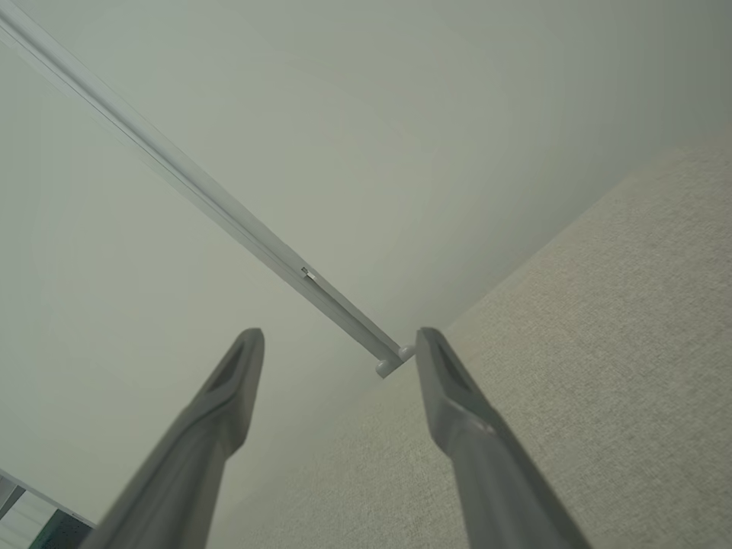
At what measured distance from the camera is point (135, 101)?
615mm

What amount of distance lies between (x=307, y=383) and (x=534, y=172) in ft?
1.987

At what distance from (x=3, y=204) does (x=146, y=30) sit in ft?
1.469

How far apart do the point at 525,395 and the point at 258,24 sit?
626mm

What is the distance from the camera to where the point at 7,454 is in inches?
34.71

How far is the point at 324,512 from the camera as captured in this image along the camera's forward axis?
347 millimetres

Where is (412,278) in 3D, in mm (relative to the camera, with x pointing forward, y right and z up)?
(730, 86, -9)

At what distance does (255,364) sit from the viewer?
0.301 feet

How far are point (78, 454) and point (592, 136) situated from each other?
1337 millimetres

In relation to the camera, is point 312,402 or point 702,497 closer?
point 702,497

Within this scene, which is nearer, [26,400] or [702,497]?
[702,497]

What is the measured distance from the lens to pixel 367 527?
29.0 cm

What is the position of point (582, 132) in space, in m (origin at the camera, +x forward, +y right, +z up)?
(0.646, 0.345, 0.227)

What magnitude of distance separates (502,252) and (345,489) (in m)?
0.515

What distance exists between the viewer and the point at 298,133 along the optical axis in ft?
2.094

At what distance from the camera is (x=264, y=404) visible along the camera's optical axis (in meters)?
0.836

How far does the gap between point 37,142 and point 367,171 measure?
0.599 meters

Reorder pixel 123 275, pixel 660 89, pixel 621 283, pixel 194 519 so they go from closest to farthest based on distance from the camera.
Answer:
1. pixel 194 519
2. pixel 621 283
3. pixel 660 89
4. pixel 123 275

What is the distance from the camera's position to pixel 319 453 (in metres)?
0.453

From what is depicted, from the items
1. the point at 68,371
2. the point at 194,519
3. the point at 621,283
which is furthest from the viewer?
the point at 68,371

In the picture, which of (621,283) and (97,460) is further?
(97,460)

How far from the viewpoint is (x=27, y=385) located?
31.90 inches

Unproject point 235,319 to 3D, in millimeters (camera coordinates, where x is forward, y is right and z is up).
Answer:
(764, -274, -93)
